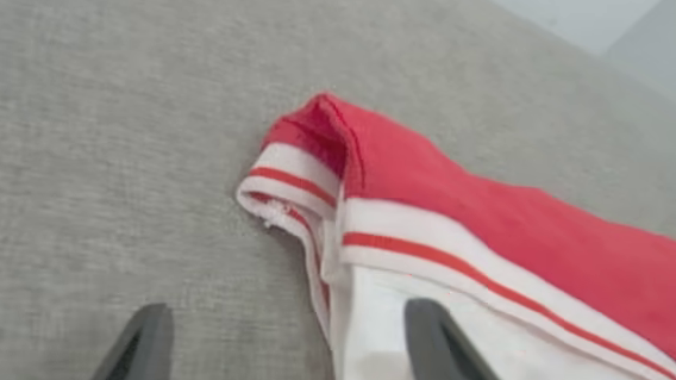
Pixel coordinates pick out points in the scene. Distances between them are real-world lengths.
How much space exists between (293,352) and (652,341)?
0.144m

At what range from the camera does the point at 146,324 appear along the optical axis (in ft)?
0.305

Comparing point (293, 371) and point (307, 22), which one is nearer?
point (293, 371)

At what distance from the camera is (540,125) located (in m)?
0.314

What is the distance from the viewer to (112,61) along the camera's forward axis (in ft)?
0.584

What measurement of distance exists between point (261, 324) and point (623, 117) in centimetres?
32.8

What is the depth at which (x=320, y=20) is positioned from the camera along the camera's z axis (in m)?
0.259

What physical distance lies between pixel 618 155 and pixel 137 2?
10.92 inches

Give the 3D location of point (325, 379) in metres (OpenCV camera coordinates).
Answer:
(-0.003, 0.050, 0.154)

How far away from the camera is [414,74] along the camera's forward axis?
10.72 inches

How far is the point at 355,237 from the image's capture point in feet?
0.504

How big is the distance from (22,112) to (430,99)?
170 mm

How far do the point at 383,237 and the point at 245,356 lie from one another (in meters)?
0.047

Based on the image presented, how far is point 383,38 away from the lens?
280 mm

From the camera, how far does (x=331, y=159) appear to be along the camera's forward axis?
0.181 m

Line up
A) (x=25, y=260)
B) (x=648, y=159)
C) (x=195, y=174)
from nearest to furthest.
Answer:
(x=25, y=260) < (x=195, y=174) < (x=648, y=159)

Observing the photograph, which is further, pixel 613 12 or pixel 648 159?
pixel 613 12

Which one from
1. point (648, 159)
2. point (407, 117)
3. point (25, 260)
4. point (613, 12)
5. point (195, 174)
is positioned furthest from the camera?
point (613, 12)

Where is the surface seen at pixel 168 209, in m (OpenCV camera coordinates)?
(-0.046, 0.005, 0.157)

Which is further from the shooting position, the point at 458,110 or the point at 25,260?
the point at 458,110

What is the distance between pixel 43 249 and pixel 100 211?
0.018 meters

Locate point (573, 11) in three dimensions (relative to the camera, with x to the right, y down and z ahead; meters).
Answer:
(0.279, -0.213, 0.733)

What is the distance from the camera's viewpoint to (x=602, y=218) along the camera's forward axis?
0.941 feet
